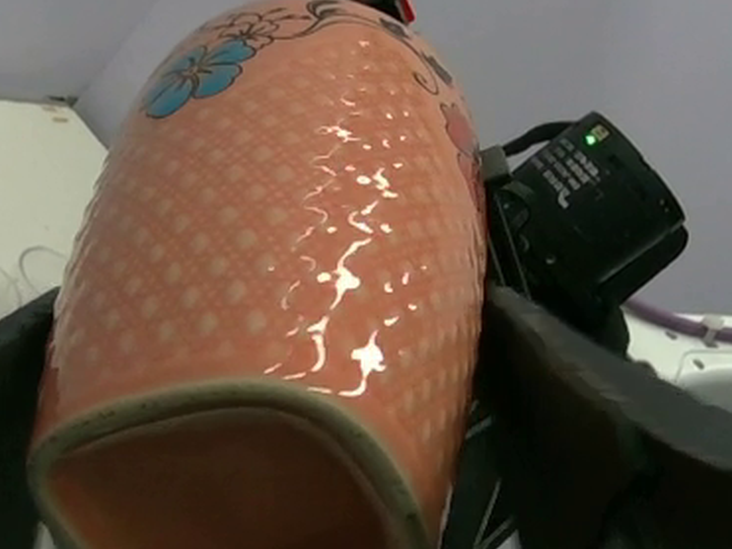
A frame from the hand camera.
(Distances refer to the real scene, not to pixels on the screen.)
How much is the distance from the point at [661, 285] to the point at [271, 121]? approximately 80.4 centimetres
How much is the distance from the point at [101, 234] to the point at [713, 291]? approximately 82.3 centimetres
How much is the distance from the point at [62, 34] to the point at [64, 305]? approximately 89.8 centimetres
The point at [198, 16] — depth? approximately 96.6 centimetres
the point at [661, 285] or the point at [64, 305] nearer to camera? the point at [64, 305]
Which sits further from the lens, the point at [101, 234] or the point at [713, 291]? the point at [713, 291]
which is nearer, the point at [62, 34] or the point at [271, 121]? the point at [271, 121]
